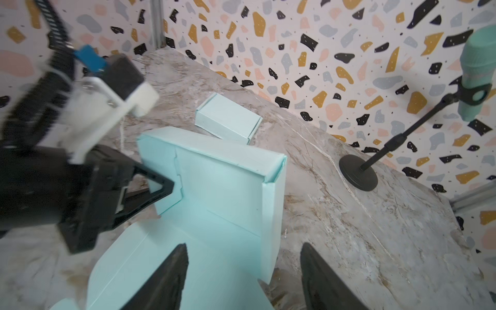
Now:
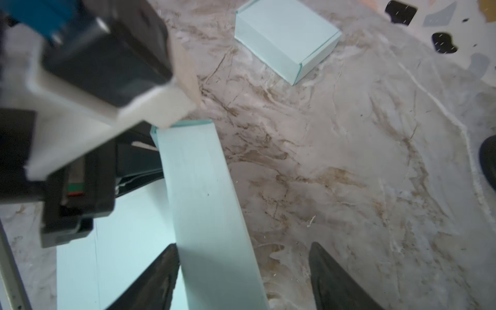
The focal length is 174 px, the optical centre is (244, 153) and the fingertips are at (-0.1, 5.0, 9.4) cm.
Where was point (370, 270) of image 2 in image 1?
[324, 248]
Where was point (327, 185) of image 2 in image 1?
[285, 207]
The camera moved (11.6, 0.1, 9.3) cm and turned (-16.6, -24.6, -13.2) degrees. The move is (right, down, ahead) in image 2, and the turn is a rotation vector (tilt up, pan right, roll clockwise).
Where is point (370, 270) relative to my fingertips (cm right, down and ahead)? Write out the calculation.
Same point in image 1: (324, 248)
Lens distortion: small
Corrected for the turn = (324, 248) rotated by (16.6, 24.6, 13.2) degrees = (395, 235)
Shift in y = 235 - 270 = -35 px
Pixels from centre = 235 - 153 = 82 px
Depth = (focal length × move down - pixels from centre × move ahead) / shift = (174 × 0.1 - 82 × 9.3) / (-35) = (17.4 - 762.6) / (-35) = -745.2 / (-35) = 21.3 cm
Right of the camera ≈ 15.5 cm
Down from the camera ≈ 13.5 cm
Offset = (right, down, depth) - fingertips = (15.5, 13.5, 21.3) - (-0.1, 5.0, 9.4) = (15.6, 8.5, 11.9) cm
Between the fingers? no
